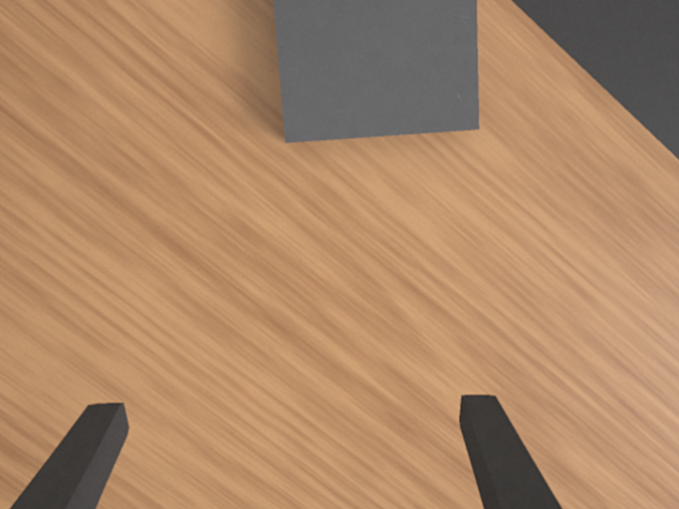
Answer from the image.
Operator: Say the depth of the tile seen at column 377, row 59. Use millimeters.
Robot: 157 millimeters
Operator: What is the depth value of point column 583, row 187? Use millimeters.
Robot: 174 millimeters
Operator: I want to know how far point column 141, row 238 is from the camera. Use millimeters.
Robot: 172 millimeters
Operator: How far into the scene is point column 360, row 363, counting from the camera? Use millimeters.
Robot: 182 millimeters
Operator: What's the range from the camera to point column 412, row 118? Use millimeters.
Robot: 160 millimeters
Operator: How far does point column 316, row 286 lie from the point of view of this shot? Use millimeters.
Robot: 177 millimeters
Operator: camera to point column 228, row 75 distance pls
Use millimeters.
Robot: 165 millimeters
